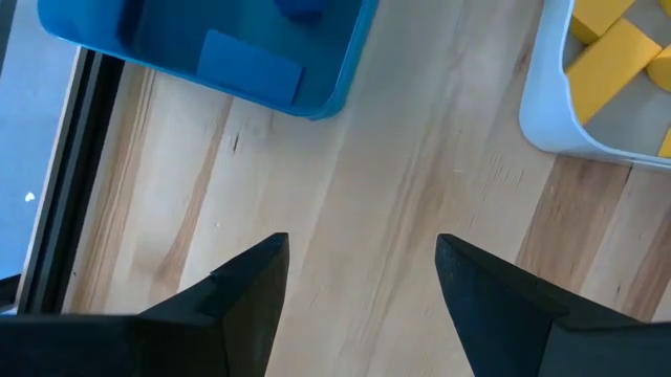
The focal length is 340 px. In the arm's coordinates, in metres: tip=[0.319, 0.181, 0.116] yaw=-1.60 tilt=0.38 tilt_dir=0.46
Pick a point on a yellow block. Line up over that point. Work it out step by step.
Yellow block: at (615, 58)
Spot straight below the gripper: (387, 215)
Offset right in the picture: about 0.130 m
Offset up in the picture: about 0.092 m
Picture right, in the arm's axes = (cos(yaw), sin(yaw)) = (cos(-1.60), sin(-1.60)) = (-0.029, -1.000)
Picture up, in the arm's axes = (-sin(yaw), cos(yaw)) = (1.000, -0.029)
Move = offset right * picture right + offset up * picture up = 0.130 * (-0.029, -1.000) + 0.092 * (1.000, -0.029) = (0.088, -0.133) m
Goal = tip + move = (0.319, 0.181) + (0.088, -0.133) = (0.407, 0.048) m
Length of the move = sqrt(0.088^2 + (-0.133)^2) = 0.159 m
Lined up before moving (within 0.02 m)? 0.159 >= 0.02, so no
